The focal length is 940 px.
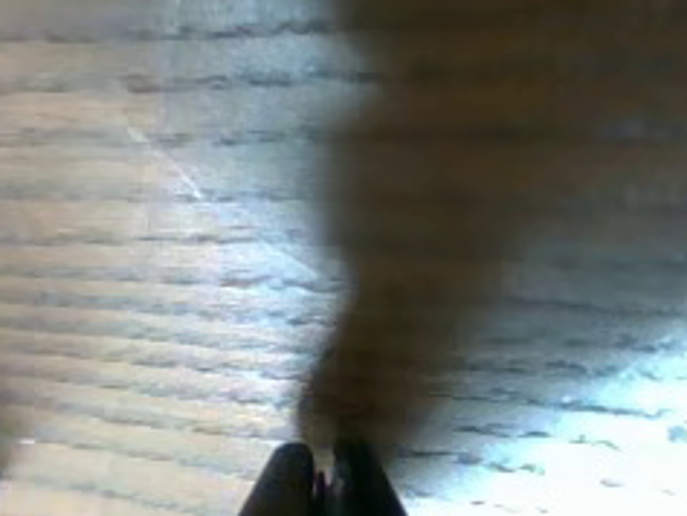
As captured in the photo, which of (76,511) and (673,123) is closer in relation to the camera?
(673,123)

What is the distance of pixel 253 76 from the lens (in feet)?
0.237

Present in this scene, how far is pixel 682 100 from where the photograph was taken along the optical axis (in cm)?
6.4

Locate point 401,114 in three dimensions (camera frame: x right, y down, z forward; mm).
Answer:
(4, -11, 70)

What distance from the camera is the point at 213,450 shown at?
10.3 centimetres

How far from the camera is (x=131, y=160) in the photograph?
81mm

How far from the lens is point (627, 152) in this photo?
6.7 cm

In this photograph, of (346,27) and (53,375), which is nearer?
(346,27)

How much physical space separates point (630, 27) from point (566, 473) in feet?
0.146

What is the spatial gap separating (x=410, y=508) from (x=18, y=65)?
5.8 cm

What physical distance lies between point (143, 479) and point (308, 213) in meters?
0.047

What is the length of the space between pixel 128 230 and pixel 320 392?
2.4cm

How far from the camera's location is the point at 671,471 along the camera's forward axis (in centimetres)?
8.5

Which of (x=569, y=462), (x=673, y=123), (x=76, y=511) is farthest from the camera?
(x=76, y=511)

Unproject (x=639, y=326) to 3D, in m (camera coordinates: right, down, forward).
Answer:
(0.023, 0.005, 0.076)

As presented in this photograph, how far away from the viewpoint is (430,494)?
0.317ft

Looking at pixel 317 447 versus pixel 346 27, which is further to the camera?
pixel 317 447

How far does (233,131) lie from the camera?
0.250ft

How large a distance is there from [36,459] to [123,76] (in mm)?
58

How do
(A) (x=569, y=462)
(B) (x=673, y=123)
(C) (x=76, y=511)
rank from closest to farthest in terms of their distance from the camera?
(B) (x=673, y=123), (A) (x=569, y=462), (C) (x=76, y=511)

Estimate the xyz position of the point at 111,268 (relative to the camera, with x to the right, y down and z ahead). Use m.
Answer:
(-0.022, 0.001, 0.090)

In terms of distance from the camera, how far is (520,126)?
6.8 centimetres
